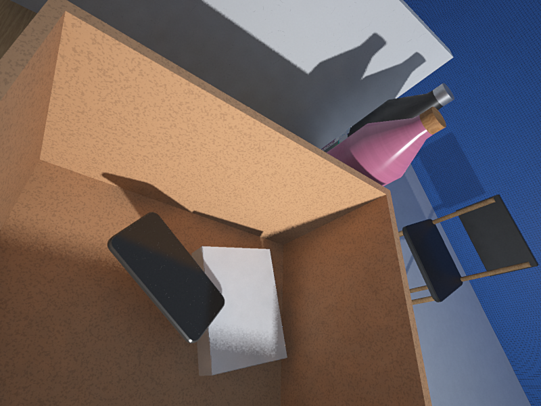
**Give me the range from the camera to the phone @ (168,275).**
~36.0 centimeters.

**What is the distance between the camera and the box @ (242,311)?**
~42.0 centimeters.

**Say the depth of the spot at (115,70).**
~26.9 centimeters.

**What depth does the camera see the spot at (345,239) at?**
~44.5 centimeters.

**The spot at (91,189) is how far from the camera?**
~40.1 centimeters.

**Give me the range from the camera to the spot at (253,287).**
~44.7 centimeters.

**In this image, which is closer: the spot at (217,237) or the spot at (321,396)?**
The spot at (321,396).

